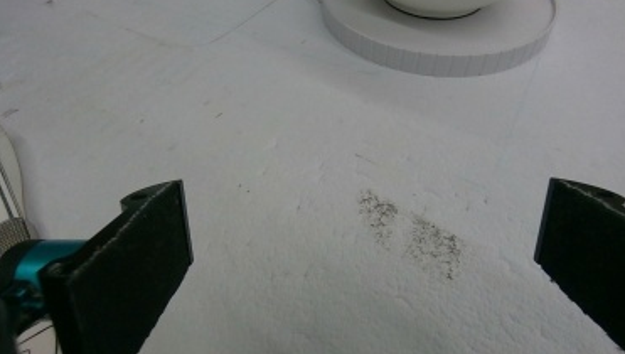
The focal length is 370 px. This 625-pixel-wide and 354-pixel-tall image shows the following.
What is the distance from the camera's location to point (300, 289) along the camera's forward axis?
0.145 metres

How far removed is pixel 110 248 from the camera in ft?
0.217

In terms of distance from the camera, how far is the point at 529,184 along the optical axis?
17.1 cm

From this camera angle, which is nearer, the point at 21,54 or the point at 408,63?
the point at 408,63

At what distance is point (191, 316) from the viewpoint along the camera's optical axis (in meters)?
0.140

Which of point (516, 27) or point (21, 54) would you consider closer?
point (516, 27)

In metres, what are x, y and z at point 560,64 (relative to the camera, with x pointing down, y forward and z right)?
(-0.072, 0.229, 0.159)

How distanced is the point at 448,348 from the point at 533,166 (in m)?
0.103

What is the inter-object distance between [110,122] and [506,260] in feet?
0.707

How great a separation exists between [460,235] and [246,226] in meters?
0.094

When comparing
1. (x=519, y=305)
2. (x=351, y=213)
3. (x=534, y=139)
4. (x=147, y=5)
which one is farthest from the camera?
(x=147, y=5)

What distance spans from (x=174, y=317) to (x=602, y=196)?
0.457 feet

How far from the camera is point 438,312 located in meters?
0.136

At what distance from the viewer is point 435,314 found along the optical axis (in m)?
0.136

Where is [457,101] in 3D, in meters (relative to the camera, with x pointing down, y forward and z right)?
(-0.044, 0.210, 0.084)

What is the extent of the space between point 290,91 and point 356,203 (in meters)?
0.089

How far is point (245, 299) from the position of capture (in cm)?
14.3

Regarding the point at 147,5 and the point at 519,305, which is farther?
the point at 147,5

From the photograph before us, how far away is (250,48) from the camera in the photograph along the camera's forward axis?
0.254 meters

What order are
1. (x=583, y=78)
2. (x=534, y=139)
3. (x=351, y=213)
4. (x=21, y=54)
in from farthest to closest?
(x=21, y=54)
(x=583, y=78)
(x=534, y=139)
(x=351, y=213)

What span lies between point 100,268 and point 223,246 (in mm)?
96

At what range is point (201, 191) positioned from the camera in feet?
0.582

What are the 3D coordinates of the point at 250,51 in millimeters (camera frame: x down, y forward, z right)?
(-86, 251, -42)
